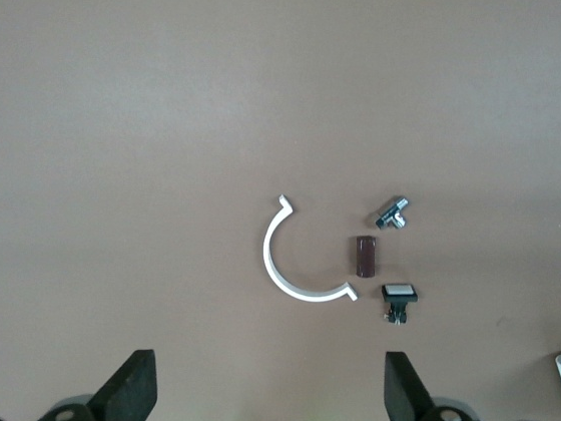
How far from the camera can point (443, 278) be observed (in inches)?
23.96

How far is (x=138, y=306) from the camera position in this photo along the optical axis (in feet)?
2.16

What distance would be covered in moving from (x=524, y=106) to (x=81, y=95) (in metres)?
0.66

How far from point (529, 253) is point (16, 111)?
0.83 meters

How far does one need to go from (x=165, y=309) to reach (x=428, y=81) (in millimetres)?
547

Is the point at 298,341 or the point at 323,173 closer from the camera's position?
the point at 323,173

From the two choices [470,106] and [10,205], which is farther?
[10,205]

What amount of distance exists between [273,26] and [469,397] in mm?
678

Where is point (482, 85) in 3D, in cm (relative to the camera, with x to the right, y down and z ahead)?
(29.2, -18.0, 55.5)

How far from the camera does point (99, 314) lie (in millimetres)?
666

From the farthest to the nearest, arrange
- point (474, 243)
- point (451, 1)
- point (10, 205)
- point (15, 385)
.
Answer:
1. point (15, 385)
2. point (10, 205)
3. point (474, 243)
4. point (451, 1)

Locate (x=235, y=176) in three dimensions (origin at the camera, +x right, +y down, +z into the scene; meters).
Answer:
(-0.068, -0.051, 0.606)

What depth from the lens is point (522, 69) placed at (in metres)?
0.55

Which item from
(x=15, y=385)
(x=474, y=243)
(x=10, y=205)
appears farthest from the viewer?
(x=15, y=385)

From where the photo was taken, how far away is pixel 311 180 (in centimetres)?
59.8

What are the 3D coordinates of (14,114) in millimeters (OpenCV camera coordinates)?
(-409, -147, 616)

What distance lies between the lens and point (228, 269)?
24.94 inches

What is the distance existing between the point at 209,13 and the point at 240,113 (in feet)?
0.48

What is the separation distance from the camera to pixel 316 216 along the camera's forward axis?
1.991 ft

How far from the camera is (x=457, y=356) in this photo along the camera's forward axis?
2.066 feet

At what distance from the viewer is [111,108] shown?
0.60 meters

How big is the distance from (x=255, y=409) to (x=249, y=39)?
1.998 feet
